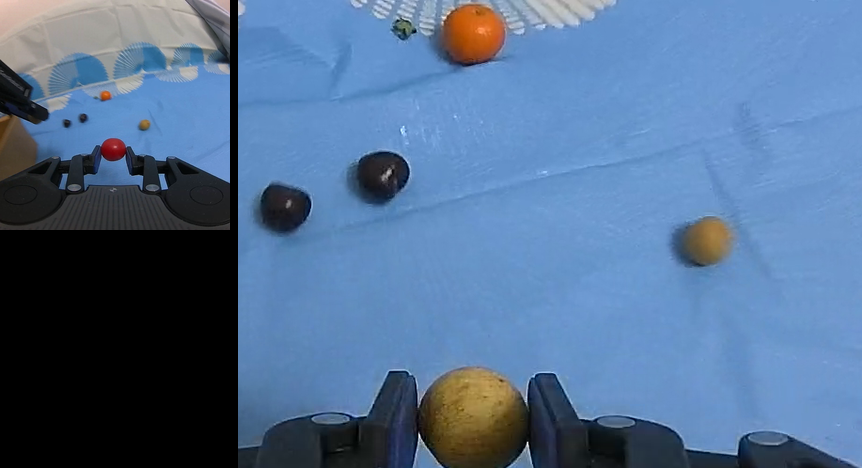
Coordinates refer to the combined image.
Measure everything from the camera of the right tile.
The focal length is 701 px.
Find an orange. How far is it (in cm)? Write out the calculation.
Position in the image: (474, 32)
Endpoints: (438, 34), (506, 34)
Span in pixels = 506 - 438 = 68 px
Real span: about 4.2 cm
Distance = focal length * real span / span in pixels = 701 * 4.2 / 68 = 43.3 cm
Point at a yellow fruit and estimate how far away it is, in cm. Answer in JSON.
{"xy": [474, 422], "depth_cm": 12.9}
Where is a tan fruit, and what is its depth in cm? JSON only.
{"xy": [703, 241], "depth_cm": 37.1}
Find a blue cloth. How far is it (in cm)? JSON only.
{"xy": [823, 157], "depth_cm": 43.2}
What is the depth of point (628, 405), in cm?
33.0
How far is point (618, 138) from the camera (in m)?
0.416
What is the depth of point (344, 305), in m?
0.340
